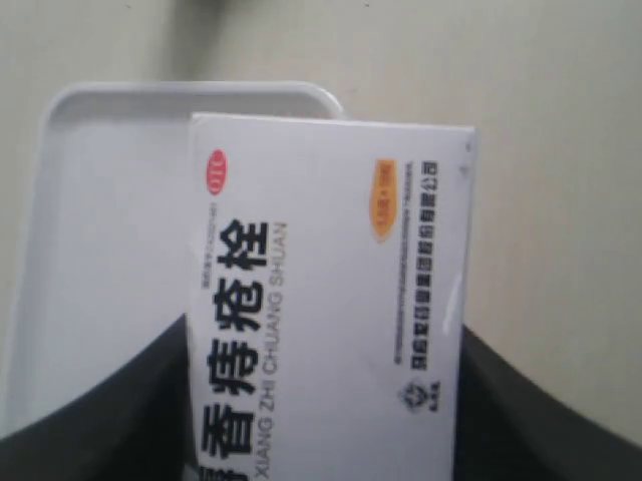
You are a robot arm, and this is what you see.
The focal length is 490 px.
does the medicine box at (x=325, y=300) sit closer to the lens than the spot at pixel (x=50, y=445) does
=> Nope
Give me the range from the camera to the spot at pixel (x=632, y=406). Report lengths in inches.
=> 7.1 inches
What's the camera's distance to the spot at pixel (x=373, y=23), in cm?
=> 23.2 centimeters
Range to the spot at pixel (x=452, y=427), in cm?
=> 8.5 centimeters
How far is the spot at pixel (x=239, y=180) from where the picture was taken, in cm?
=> 8.8 centimeters
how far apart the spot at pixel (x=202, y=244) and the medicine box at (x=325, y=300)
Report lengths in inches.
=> 1.0 inches
